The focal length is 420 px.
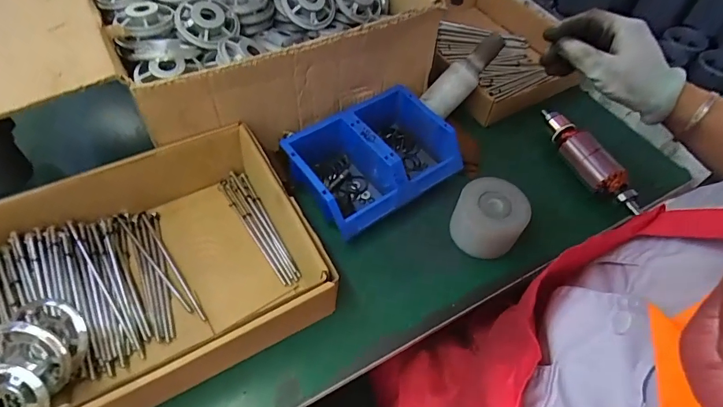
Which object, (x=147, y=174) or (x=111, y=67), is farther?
(x=147, y=174)

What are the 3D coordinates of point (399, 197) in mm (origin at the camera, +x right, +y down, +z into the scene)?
(51, -8, 569)

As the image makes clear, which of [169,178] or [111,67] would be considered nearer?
[111,67]

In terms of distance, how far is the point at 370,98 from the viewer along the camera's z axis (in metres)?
0.627

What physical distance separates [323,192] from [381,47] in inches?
9.08

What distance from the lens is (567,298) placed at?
0.293 m

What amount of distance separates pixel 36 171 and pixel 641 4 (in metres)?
1.112

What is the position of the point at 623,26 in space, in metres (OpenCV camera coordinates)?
(0.254, -0.171, 0.411)

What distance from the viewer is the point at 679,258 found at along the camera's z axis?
258 millimetres

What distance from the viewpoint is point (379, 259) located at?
0.564m

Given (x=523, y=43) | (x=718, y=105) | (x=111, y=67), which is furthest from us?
(x=523, y=43)

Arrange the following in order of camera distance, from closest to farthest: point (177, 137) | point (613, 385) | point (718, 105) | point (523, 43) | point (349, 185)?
1. point (613, 385)
2. point (718, 105)
3. point (177, 137)
4. point (349, 185)
5. point (523, 43)

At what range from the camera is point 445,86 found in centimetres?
63.5

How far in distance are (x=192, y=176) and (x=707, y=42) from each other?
38.72 inches

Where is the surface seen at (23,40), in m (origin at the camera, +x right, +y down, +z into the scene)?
(-0.407, -0.196, 0.507)

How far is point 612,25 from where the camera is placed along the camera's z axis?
1.358 feet

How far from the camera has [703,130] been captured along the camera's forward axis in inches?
16.68

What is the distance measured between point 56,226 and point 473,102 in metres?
0.596

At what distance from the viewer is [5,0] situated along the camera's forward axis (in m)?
0.547

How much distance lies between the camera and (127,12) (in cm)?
54.2

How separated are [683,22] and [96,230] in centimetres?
110.6

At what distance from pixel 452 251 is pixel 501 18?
1.693 ft

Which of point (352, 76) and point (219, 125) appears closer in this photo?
point (219, 125)
